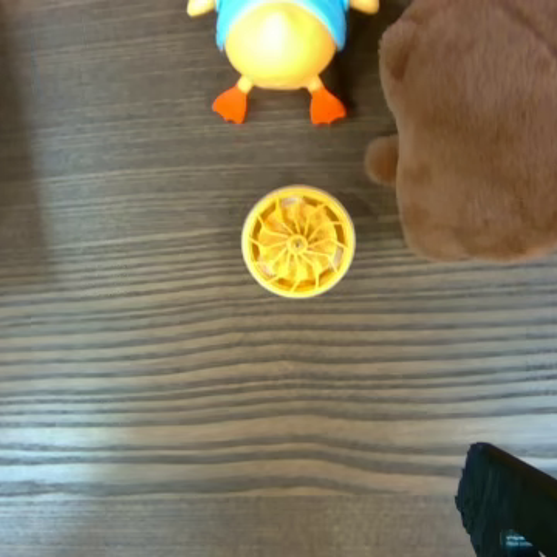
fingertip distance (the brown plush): 140 mm
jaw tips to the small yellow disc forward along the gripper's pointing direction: 143 mm
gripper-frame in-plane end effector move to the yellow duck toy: right 21 mm, then up 76 mm
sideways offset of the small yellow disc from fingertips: right 33 mm
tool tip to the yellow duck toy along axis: 149 mm
